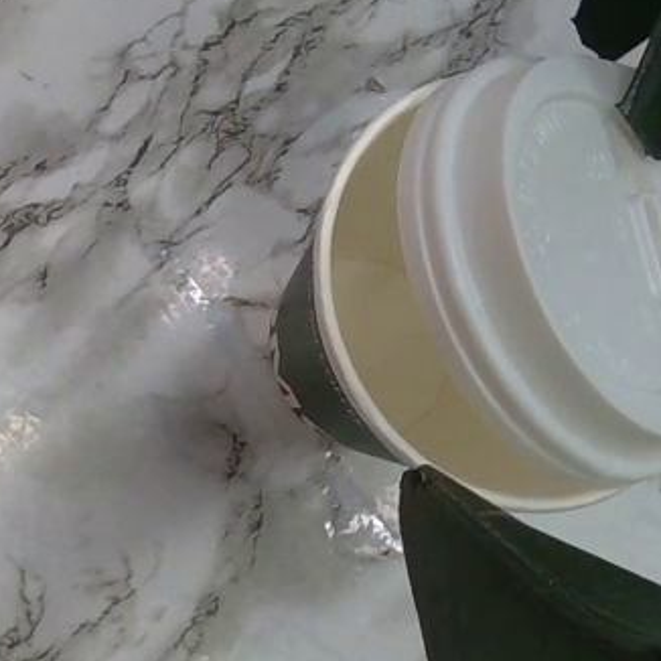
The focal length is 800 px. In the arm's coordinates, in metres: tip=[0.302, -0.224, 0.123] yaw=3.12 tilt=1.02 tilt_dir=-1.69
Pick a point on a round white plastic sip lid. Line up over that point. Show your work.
Round white plastic sip lid: pixel (589, 274)
Spot straight below the gripper: (143, 487)
Gap right in the picture ≈ 0.071 m
Gap up in the picture ≈ 0.037 m
Picture right, in the arm's axes = (cos(yaw), sin(yaw)) = (cos(3.12), sin(3.12)) = (-1.000, 0.022)
Picture up, in the arm's axes = (-sin(yaw), cos(yaw)) = (-0.022, -1.000)
Move = gap right × picture right + gap up × picture up = 0.071 × (-1.000, 0.022) + 0.037 × (-0.022, -1.000) = (-0.072, -0.035) m
Goal = tip + move = (0.302, -0.224) + (-0.072, -0.035) = (0.230, -0.259) m
Length of the move = √((-0.072)² + (-0.035)²) = 0.080 m
Already lined up (within 0.02 m)? 0.080 ≥ 0.02, so no
